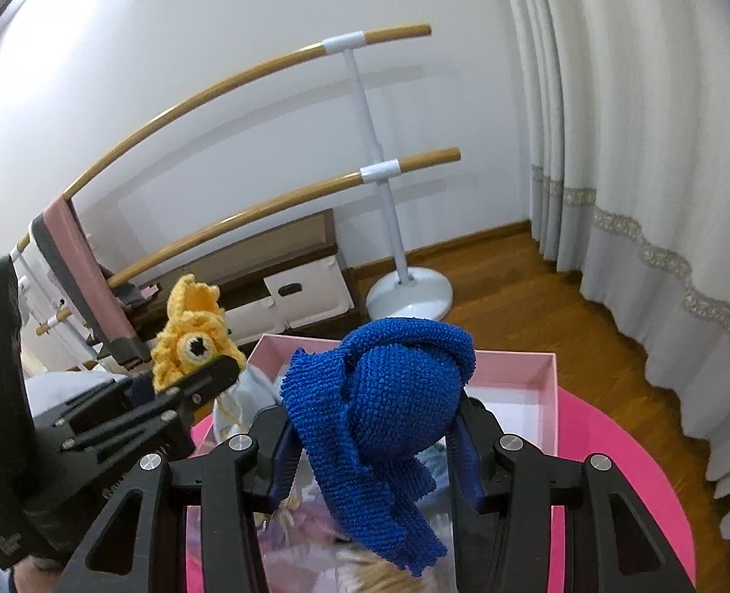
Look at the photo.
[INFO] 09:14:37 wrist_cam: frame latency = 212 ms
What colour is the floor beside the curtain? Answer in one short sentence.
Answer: The floor is brown.
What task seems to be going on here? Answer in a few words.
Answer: Moving soft items with a gripper.
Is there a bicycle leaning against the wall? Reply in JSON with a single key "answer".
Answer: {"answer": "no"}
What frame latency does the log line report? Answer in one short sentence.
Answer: The frame latency is 212 ms.
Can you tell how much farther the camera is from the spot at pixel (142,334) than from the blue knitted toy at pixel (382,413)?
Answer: approx. 45.3 inches
